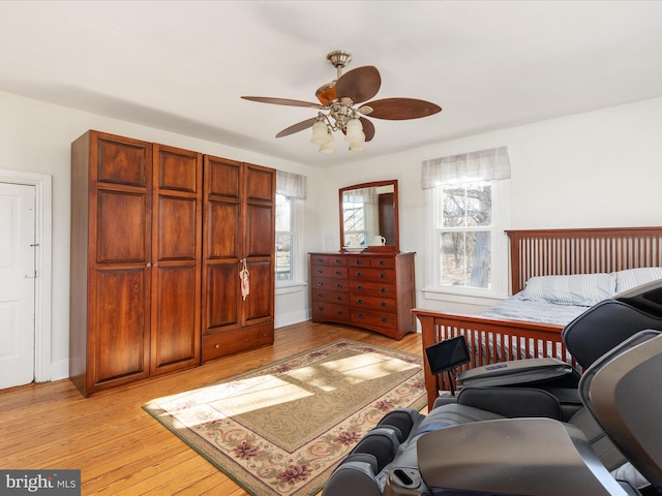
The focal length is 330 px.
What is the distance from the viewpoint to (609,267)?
3.08 meters

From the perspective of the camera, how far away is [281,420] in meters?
2.28

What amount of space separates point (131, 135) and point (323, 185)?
2.89m

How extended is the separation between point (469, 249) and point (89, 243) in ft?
12.7

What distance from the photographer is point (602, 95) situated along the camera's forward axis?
2.89 meters

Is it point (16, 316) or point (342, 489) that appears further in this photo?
point (16, 316)

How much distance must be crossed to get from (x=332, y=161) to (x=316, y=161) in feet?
0.83

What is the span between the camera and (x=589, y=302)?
274 centimetres

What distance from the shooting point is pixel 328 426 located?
2201 mm

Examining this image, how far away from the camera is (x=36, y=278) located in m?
2.92

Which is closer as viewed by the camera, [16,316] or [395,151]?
[16,316]

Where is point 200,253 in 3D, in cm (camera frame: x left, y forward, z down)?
(130, 330, 6)

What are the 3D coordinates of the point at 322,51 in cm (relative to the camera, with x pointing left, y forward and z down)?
(6, 216, -128)

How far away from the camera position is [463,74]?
8.21ft

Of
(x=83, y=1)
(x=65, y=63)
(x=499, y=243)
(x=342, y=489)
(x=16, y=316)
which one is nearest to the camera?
(x=342, y=489)

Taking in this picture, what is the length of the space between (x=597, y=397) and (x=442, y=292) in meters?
3.87

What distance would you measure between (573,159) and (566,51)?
149 centimetres

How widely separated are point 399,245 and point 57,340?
3883mm

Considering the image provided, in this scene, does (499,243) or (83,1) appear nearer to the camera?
(83,1)

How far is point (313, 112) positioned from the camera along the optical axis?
3.15 meters

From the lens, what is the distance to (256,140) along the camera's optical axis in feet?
13.1

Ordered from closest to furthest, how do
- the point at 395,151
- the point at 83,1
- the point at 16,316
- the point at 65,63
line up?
the point at 83,1 < the point at 65,63 < the point at 16,316 < the point at 395,151

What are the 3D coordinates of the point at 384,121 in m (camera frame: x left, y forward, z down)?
(-0.54, 3.40, -1.29)
